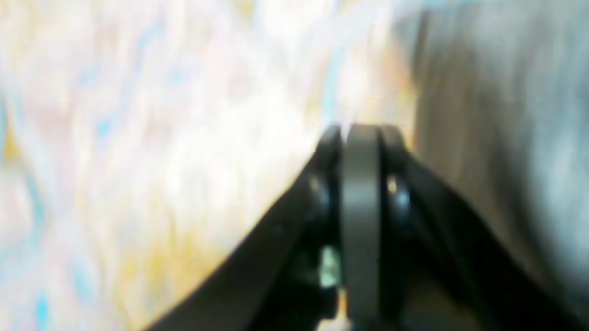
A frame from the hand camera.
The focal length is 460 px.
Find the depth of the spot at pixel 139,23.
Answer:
About 0.202 meters
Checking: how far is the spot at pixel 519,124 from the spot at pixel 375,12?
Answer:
About 0.067 meters
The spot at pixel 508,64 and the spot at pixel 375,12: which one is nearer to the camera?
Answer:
The spot at pixel 508,64
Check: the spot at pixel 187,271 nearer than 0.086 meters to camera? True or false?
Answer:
False
